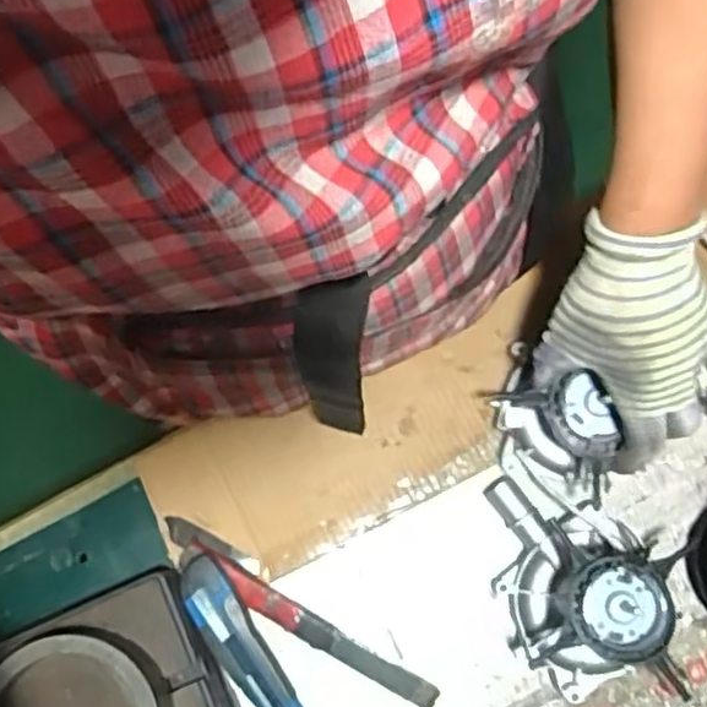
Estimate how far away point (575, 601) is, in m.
0.486
